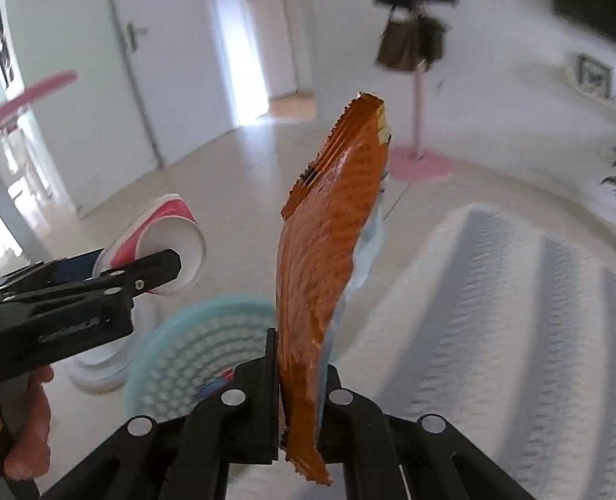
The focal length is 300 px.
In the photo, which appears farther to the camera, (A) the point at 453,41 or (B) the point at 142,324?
(A) the point at 453,41

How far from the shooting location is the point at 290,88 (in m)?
3.004

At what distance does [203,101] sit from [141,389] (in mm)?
2023

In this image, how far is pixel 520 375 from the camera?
209 mm

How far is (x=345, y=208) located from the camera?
0.245 feet

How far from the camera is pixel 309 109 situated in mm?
2380

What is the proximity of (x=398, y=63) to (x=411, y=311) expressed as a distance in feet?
3.739

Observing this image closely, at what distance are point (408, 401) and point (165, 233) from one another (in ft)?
0.722

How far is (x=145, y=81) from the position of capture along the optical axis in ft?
4.628

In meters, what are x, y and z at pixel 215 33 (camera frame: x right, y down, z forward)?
(-0.625, -1.579, 1.669)

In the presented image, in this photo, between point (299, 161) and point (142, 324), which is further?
point (299, 161)

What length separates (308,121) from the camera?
208.2cm

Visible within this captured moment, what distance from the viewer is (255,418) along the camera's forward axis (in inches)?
2.84

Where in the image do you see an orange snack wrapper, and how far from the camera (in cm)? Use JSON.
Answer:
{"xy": [325, 253], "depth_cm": 7.5}

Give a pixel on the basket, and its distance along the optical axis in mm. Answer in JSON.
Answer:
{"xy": [190, 350], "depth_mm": 403}

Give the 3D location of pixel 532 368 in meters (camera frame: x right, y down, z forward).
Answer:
(0.220, 0.108, 0.211)

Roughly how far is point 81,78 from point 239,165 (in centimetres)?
112.5

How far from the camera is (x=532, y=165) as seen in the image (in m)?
1.155

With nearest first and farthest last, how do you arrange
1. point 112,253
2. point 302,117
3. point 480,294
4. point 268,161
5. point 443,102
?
point 112,253
point 480,294
point 443,102
point 268,161
point 302,117

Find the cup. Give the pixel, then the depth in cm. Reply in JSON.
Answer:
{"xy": [170, 239], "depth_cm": 16.6}
